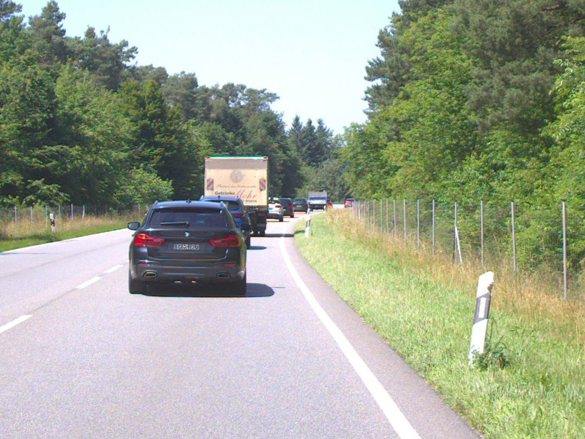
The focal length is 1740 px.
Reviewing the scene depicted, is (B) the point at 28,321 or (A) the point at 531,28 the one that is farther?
(A) the point at 531,28

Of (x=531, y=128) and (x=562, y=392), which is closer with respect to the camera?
(x=562, y=392)

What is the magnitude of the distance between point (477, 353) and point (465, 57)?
1969 inches

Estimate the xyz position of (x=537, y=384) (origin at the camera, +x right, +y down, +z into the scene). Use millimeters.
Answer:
(1807, 1213, 12898)

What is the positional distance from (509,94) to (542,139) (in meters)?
2.93

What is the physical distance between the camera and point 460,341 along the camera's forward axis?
1718 cm

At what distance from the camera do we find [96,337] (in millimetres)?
18708

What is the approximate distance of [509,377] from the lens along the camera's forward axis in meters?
13.3

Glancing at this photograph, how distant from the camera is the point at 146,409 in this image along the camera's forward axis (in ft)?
41.1

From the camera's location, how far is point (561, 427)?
10.6 metres

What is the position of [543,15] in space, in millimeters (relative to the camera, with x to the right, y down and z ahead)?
(8000, -6443, 55736)

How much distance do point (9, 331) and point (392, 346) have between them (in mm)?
4347

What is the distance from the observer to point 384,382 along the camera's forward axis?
14.5m

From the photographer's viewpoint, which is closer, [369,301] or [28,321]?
[28,321]

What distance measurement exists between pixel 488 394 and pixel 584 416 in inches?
48.1

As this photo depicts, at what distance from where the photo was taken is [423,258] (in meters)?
36.5

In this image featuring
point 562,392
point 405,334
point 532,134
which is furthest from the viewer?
point 532,134

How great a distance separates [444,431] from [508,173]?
151 ft

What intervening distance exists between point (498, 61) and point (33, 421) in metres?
48.1

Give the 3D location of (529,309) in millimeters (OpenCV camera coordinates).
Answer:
(2980, 1121, 21972)

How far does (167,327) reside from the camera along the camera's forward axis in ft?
66.6

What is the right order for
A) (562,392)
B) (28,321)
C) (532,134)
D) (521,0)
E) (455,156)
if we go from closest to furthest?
(562,392) → (28,321) → (521,0) → (532,134) → (455,156)

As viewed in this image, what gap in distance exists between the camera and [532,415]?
1112 cm
